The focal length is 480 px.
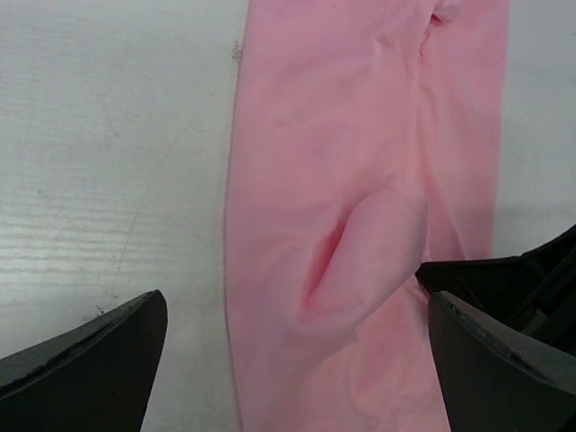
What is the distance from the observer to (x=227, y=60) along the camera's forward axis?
292 mm

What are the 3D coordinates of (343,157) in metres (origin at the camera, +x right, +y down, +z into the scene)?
(0.037, -0.039, 0.317)

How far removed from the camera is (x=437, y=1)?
1.232ft

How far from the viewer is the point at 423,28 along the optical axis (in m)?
0.365

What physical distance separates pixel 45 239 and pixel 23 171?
0.112 ft

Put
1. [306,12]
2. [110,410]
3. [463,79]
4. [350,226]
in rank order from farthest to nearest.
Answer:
[463,79], [306,12], [350,226], [110,410]

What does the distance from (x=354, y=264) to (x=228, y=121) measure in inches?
4.41

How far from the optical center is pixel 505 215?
1.241 ft

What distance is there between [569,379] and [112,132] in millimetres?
241

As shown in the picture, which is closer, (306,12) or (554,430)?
(554,430)

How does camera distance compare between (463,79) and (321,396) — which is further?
(463,79)

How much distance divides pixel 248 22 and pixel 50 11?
10.9 centimetres

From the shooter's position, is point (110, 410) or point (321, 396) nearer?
point (110, 410)

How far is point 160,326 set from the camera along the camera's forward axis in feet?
0.479

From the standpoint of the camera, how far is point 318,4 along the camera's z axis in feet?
1.070

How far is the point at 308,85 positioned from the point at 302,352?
170 mm

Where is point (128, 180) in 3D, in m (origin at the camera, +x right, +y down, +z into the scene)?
(-0.084, -0.019, 0.257)

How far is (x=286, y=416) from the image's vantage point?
26.9 centimetres

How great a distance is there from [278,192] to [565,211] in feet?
0.929

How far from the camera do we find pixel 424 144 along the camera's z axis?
35.0cm

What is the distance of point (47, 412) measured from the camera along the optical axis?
0.278ft

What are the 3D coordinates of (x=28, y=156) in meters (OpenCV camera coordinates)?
(-0.126, -0.029, 0.239)

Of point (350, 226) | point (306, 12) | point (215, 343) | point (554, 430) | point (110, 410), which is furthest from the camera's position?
point (306, 12)
